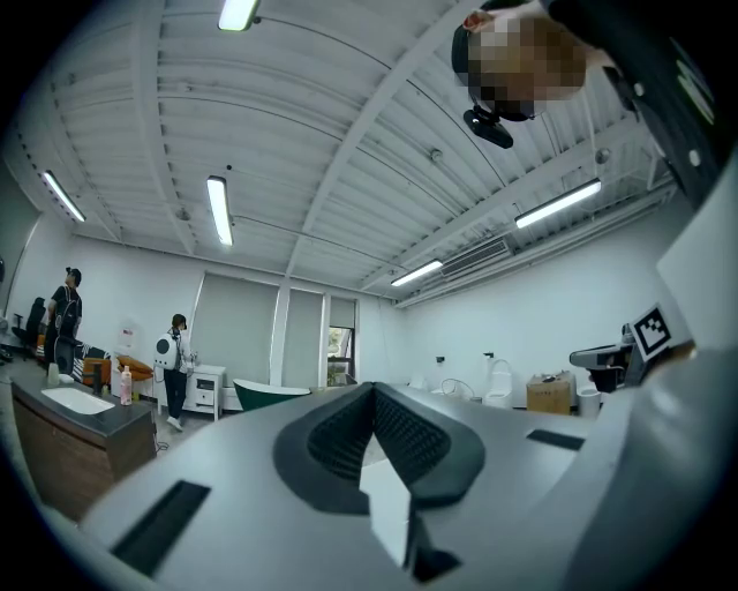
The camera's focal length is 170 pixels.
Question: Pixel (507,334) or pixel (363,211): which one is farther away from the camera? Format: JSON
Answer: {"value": "pixel (507,334)"}

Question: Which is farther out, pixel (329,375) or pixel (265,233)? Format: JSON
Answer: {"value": "pixel (329,375)"}

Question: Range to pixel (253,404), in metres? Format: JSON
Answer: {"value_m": 2.00}

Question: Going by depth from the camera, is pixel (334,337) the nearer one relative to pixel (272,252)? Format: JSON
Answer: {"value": false}

